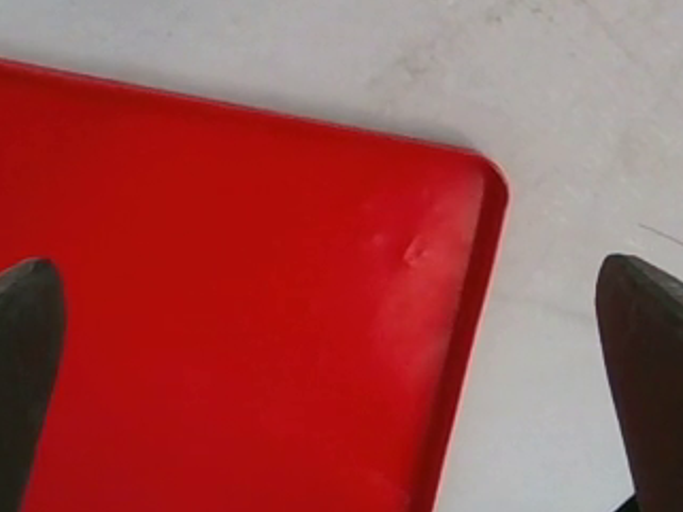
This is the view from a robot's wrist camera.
i need the depth for the surface at (445, 88)
(in m) Digits only. Answer: 0.294
If you measured straight from the surface at (7, 294) to the surface at (445, 88) with a ruler, what would you get (m)? Digits only. Answer: 0.196
Is it the surface at (647, 366) or the surface at (384, 134) that's farther from the camera? Answer: surface at (384, 134)
Estimate how far from the lens the surface at (56, 502) is. (in m) Digits only. Answer: 0.329
